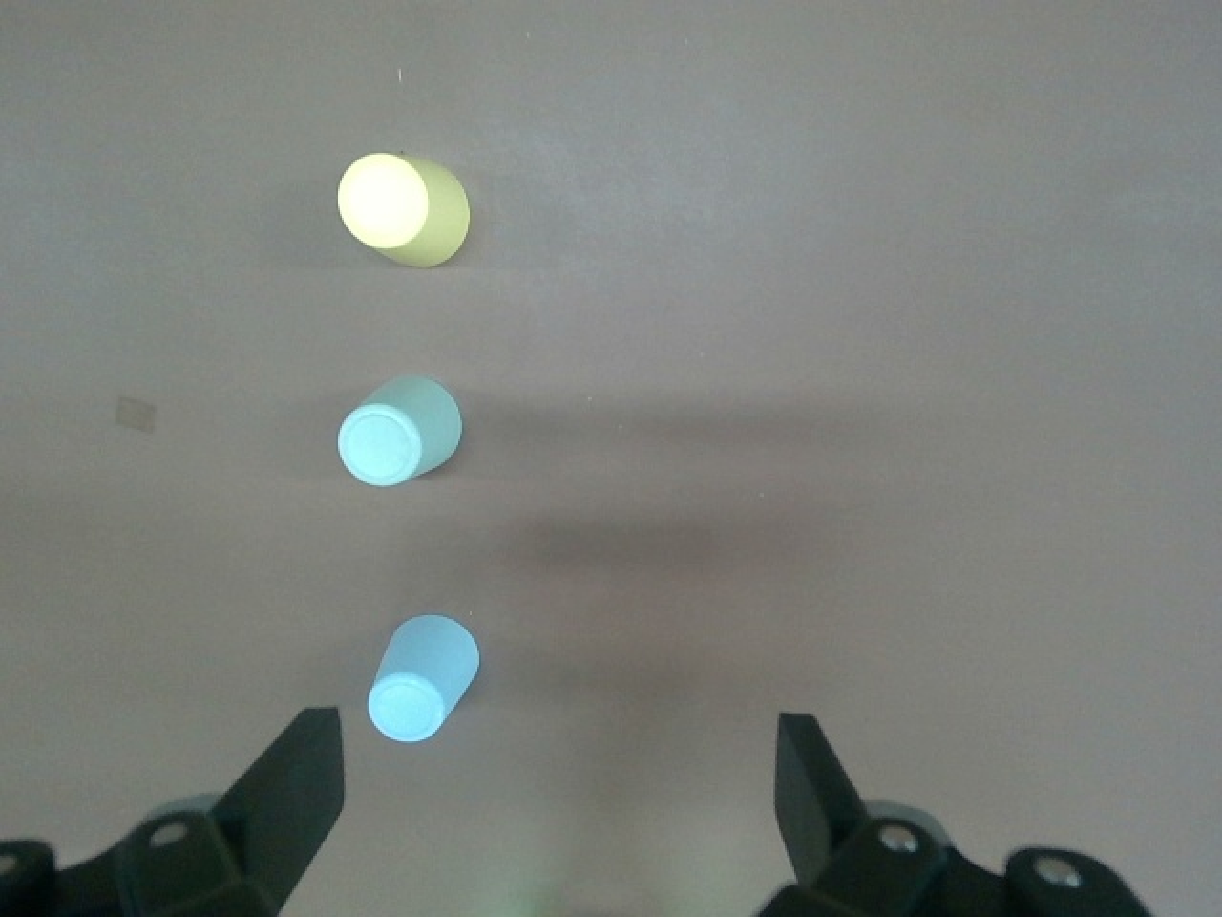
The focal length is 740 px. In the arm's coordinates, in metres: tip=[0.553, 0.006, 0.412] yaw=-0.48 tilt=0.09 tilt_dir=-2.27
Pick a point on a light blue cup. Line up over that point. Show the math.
Light blue cup: pixel (424, 681)
Where the gripper would land: (606, 430)
Gap right in the picture: about -0.131 m
Gap up in the picture: about -0.169 m
Picture right, in the arm's axes = (cos(yaw), sin(yaw)) = (cos(-0.48), sin(-0.48)) = (0.887, -0.462)
Picture up, in the arm's axes = (-sin(yaw), cos(yaw)) = (0.462, 0.887)
Move = gap right * picture right + gap up * picture up = -0.131 * (0.887, -0.462) + (-0.169) * (0.462, 0.887) = (-0.194, -0.089) m
Target = tip + move = (0.553, 0.006) + (-0.194, -0.089) = (0.359, -0.083) m
Distance to move = sqrt((-0.194)^2 + (-0.089)^2) = 0.213 m
Already lined up (within 0.02 m)? 0.213 >= 0.02, so no
